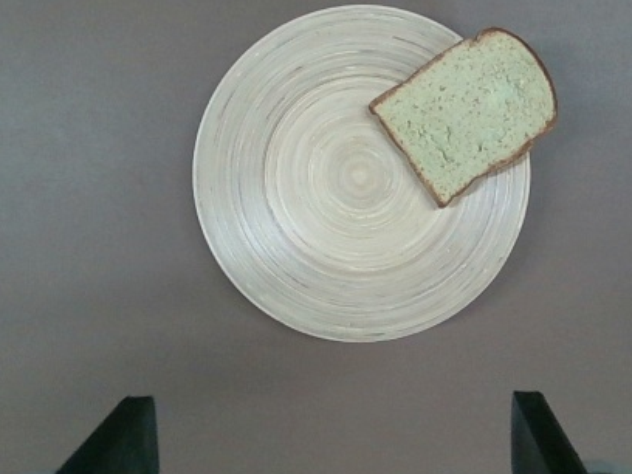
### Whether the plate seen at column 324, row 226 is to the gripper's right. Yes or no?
no

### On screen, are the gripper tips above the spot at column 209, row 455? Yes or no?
Yes.

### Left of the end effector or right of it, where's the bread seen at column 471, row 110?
I'd say right.

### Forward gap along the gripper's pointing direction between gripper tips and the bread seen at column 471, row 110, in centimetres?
36.3 centimetres forward.

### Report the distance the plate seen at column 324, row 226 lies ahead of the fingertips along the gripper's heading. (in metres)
0.404 metres along the approach axis.

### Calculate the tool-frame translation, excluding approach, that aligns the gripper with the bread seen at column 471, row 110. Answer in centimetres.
It's 9.3 centimetres right and 8.9 centimetres up.

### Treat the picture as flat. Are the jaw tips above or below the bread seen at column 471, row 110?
The jaw tips appear below the bread seen at column 471, row 110 in the picture.

